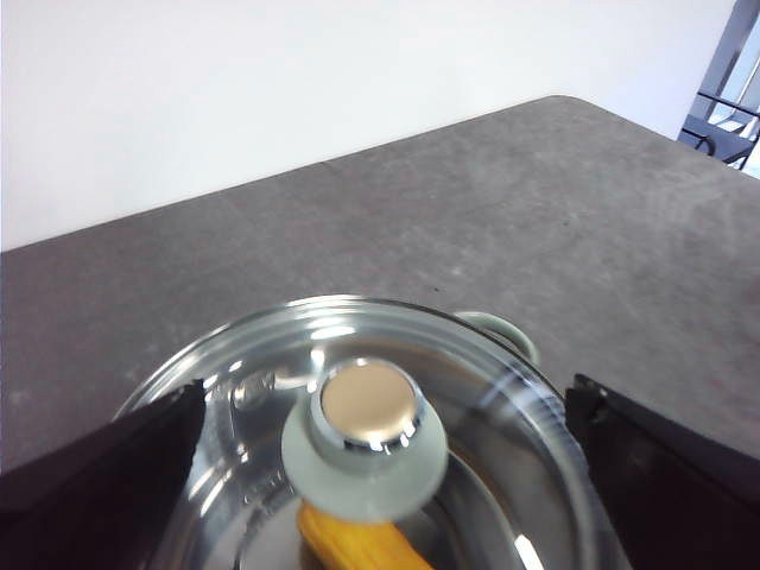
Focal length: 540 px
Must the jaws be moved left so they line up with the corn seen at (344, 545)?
Yes.
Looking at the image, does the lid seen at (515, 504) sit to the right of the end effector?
Yes.
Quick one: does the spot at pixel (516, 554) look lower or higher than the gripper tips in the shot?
Lower.
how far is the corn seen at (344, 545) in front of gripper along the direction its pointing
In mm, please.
103 millimetres.
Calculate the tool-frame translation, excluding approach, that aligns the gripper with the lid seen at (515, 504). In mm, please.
Right by 76 millimetres, down by 165 millimetres.
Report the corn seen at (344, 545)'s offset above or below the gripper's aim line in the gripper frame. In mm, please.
Down by 155 millimetres.
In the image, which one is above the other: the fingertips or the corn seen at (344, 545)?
The fingertips.
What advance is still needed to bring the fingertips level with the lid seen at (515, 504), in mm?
144 millimetres.
